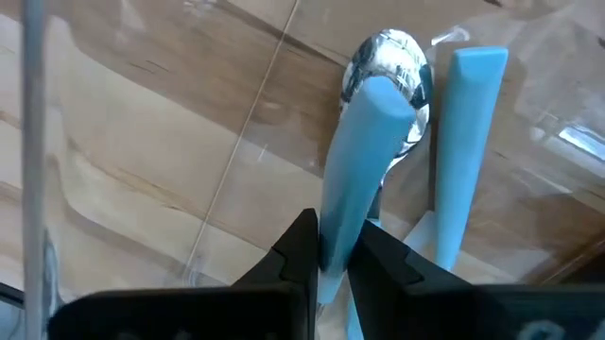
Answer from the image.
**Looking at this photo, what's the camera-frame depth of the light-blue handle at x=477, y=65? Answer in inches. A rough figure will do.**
about 4 inches

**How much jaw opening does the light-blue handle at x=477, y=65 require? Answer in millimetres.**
about 16 millimetres

